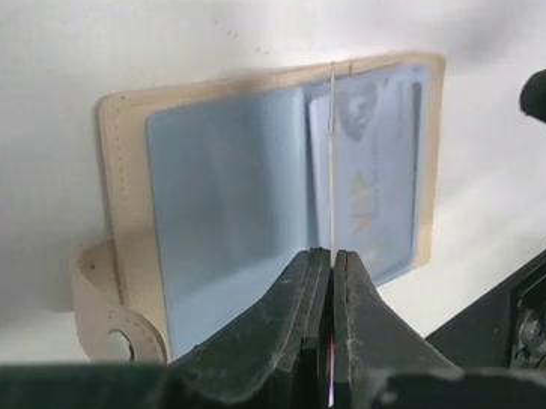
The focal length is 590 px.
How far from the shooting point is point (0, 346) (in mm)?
165

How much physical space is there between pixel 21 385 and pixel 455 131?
27.6 centimetres

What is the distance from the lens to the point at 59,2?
15.1cm

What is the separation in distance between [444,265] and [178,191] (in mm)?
186

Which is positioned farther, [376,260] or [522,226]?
[522,226]

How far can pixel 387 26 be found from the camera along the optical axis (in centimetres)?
23.2

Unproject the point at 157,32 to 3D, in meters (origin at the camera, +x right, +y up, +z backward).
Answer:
(-0.032, 0.048, -0.169)

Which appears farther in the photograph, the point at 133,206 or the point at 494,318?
the point at 494,318

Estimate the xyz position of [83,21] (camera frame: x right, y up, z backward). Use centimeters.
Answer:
(-4.8, 4.6, -15.5)

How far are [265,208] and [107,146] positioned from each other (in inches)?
2.43

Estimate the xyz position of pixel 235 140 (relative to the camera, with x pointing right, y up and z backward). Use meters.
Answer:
(-0.011, 0.020, -0.192)

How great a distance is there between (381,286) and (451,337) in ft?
0.311

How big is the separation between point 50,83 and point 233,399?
0.131 meters

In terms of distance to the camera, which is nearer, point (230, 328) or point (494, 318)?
point (230, 328)

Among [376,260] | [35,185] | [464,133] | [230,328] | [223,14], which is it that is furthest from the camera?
[464,133]

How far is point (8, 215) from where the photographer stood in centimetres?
15.7

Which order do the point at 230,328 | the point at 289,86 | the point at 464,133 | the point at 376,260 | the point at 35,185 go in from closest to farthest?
1. the point at 230,328
2. the point at 35,185
3. the point at 289,86
4. the point at 376,260
5. the point at 464,133

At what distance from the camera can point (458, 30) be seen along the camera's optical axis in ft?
0.873

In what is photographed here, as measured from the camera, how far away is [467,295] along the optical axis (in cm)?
34.7

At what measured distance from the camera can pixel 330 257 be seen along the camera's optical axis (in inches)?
5.15

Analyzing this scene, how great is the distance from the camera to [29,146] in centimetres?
15.6

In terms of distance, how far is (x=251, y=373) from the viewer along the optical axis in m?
0.072

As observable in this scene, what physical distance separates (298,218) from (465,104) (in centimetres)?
12.4
